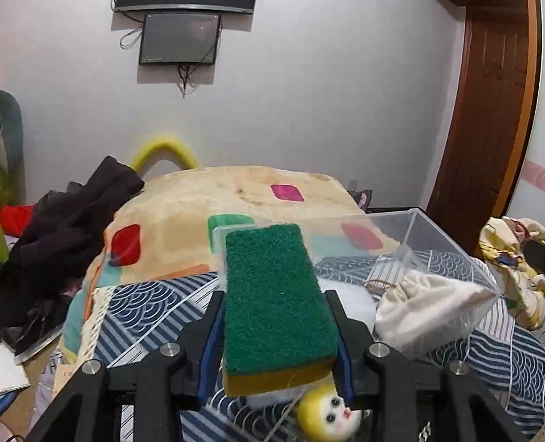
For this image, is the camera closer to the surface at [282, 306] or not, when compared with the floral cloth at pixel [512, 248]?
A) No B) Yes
B)
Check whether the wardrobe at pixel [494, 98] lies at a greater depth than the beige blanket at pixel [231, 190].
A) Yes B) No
A)
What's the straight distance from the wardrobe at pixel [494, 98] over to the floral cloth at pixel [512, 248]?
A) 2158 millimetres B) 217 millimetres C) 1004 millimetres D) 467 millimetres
A)
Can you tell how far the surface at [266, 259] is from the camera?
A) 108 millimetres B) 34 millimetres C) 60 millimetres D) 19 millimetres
A)
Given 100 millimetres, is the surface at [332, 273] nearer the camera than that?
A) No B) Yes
A)
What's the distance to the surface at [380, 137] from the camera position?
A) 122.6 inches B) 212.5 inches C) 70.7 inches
C)
